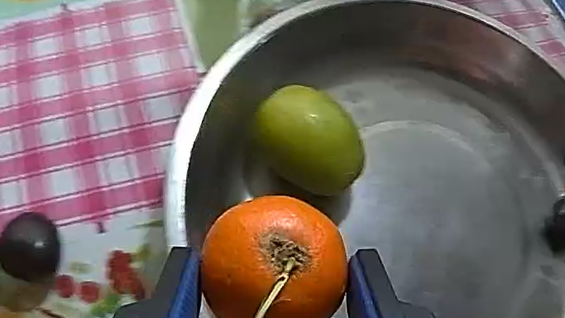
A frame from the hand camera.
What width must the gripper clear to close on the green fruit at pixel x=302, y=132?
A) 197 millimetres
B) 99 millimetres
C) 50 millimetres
C) 50 millimetres
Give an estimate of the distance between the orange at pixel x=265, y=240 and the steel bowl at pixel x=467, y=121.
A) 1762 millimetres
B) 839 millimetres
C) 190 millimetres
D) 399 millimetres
C) 190 millimetres
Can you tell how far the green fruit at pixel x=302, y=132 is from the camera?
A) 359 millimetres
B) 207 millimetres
B) 207 millimetres
